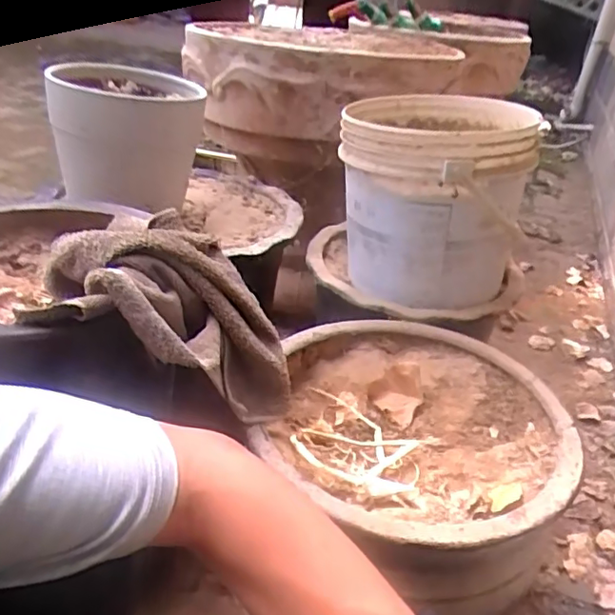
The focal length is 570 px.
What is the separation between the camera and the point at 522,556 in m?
0.491

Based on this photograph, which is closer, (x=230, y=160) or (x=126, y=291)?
(x=126, y=291)

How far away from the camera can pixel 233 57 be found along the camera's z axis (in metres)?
0.873

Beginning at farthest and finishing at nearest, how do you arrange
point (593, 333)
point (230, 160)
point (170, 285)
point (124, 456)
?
1. point (230, 160)
2. point (593, 333)
3. point (170, 285)
4. point (124, 456)

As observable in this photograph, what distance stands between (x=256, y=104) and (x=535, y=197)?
1.728 m

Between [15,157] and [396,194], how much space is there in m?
1.754

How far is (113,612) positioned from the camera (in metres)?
0.712

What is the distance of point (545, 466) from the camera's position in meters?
0.535

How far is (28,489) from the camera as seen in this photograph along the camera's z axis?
23.7cm

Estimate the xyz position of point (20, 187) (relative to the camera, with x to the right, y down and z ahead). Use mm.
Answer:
(-938, -393, 1869)

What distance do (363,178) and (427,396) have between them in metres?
0.265

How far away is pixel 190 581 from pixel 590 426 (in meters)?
0.762

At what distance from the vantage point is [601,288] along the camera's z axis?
1.574 m

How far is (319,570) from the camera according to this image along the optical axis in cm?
31.2

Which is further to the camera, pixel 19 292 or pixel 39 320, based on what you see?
pixel 19 292

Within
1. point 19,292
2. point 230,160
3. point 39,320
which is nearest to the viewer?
point 39,320

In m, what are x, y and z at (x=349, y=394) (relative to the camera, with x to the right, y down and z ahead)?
(0.049, 0.101, 0.663)

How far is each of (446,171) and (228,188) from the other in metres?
0.441

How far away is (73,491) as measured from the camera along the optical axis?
252 millimetres

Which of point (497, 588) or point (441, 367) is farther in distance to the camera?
point (441, 367)

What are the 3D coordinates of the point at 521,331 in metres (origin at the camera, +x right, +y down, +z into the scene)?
(0.506, 0.058, 1.355)

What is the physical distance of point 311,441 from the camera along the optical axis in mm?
584

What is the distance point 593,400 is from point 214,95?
0.925m
